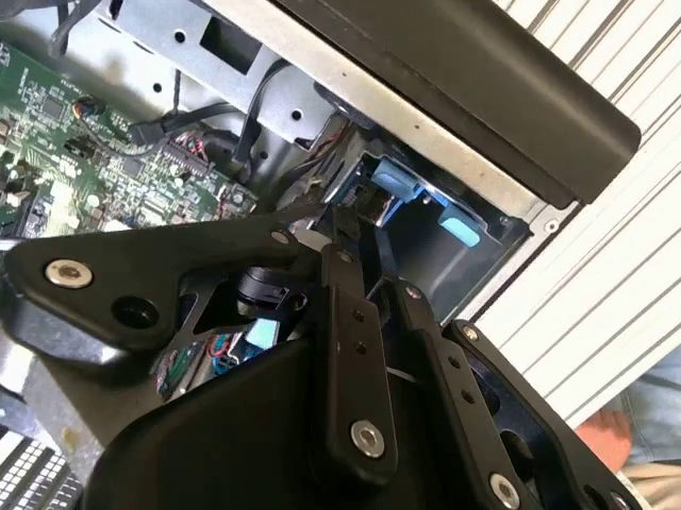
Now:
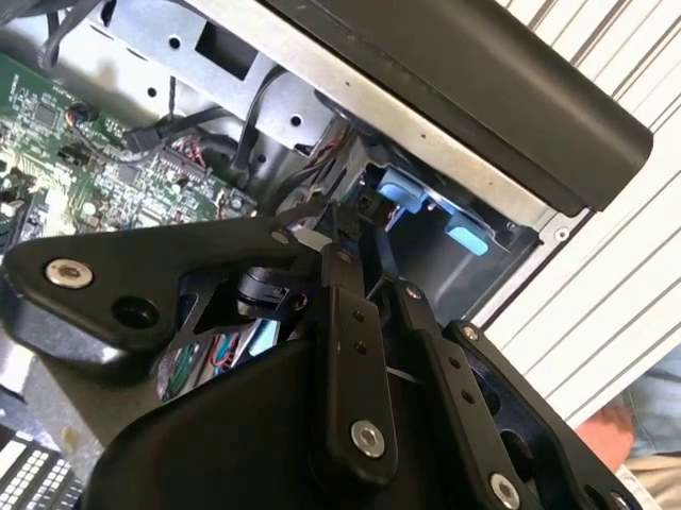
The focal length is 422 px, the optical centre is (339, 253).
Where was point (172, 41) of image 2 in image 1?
[178, 36]
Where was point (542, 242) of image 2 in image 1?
[532, 234]
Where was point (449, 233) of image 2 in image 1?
[442, 224]
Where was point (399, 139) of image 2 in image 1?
[394, 130]
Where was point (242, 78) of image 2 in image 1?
[244, 72]
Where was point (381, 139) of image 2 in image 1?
[378, 132]
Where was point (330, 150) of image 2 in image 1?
[329, 144]
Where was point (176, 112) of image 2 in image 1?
[180, 107]
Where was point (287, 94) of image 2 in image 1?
[289, 88]
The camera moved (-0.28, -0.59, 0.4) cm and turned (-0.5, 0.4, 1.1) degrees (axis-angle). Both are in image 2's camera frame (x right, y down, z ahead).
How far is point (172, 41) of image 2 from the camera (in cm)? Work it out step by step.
Match in image 1: (178, 36)
Lens distortion: small
With the camera's turn undone = (178, 36) rotated by (0.5, -0.4, -1.1) degrees = (170, 34)
Parallax in y = 34 − 41 = -7 px, too small to triangulate
Depth ≈ 18.2 cm
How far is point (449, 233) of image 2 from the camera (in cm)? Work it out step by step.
Match in image 1: (442, 224)
Lens distortion: small
With the camera's turn undone = (442, 224) rotated by (0.5, -0.4, -1.1) degrees = (438, 218)
Parallax in y = 218 − 233 = -15 px
Pixels from centre = 218 − 253 = -35 px
Depth = (focal length × move down − pixels from centre × move ahead) / parallax = (422 × (-0.59) − (-35) × 0.4) / (-15) = (-248.98 − (-14)) / (-15) = -234.98 / (-15) = 15.7 cm
